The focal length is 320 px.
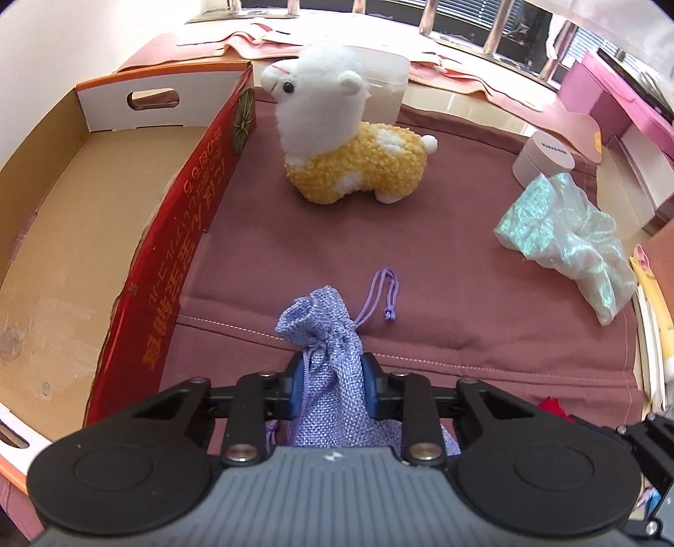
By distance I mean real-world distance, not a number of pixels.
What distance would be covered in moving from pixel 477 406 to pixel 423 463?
0.030 metres

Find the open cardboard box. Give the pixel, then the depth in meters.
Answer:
(84, 211), 0.213 meters

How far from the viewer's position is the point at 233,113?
0.201 meters

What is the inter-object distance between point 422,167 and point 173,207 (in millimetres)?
175

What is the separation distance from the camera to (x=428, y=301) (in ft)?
0.660

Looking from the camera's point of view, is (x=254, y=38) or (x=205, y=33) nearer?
(x=254, y=38)

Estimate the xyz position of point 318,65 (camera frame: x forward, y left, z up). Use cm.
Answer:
(14.4, 0.9, 12.0)

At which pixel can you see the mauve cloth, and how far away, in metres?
[421, 274], 0.211 metres

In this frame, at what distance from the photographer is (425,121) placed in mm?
288

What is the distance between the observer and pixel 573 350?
194mm

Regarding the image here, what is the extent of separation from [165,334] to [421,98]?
0.368 metres

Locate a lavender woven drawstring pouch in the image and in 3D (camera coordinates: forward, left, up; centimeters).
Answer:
[329,337], at (14.7, 0.3, -2.5)

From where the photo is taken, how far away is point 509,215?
0.686 feet

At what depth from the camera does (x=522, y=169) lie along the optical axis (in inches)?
10.39

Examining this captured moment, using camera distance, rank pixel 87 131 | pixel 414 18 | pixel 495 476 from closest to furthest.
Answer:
pixel 495 476, pixel 87 131, pixel 414 18

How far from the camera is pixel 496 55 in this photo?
0.452 metres

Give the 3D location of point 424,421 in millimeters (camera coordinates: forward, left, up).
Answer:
(71, -22, -35)

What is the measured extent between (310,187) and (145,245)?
0.390 ft

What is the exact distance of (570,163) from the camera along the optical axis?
232mm

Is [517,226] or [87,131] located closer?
[517,226]
